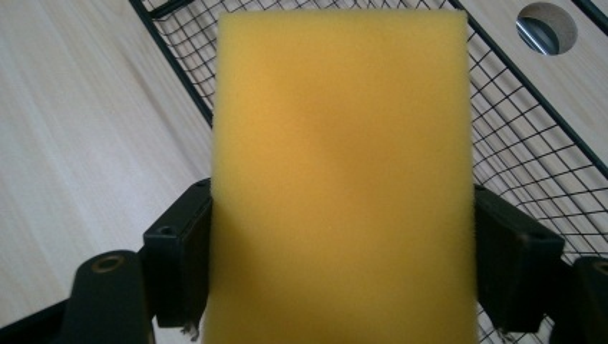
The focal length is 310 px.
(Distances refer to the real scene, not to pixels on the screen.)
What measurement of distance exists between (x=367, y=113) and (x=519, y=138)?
212mm

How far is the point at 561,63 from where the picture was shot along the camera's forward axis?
0.821 feet

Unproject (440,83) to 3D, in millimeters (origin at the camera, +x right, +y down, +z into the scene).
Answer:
(34, -22, 78)

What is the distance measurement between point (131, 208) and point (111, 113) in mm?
75

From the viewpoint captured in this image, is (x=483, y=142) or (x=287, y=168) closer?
(x=287, y=168)

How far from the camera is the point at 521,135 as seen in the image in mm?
235

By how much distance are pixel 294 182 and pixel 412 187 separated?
0.095 feet

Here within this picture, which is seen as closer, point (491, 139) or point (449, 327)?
point (449, 327)

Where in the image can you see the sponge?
(344,172)

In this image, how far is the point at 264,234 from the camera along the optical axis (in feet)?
0.253

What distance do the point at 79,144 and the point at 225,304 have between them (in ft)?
0.707

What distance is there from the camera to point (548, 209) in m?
0.224

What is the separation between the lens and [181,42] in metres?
0.245

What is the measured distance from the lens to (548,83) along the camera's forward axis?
246 mm

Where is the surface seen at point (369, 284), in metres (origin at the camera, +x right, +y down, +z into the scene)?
(0.016, 0.027, 0.076)

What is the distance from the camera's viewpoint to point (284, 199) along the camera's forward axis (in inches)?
3.03

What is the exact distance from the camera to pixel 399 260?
76 mm
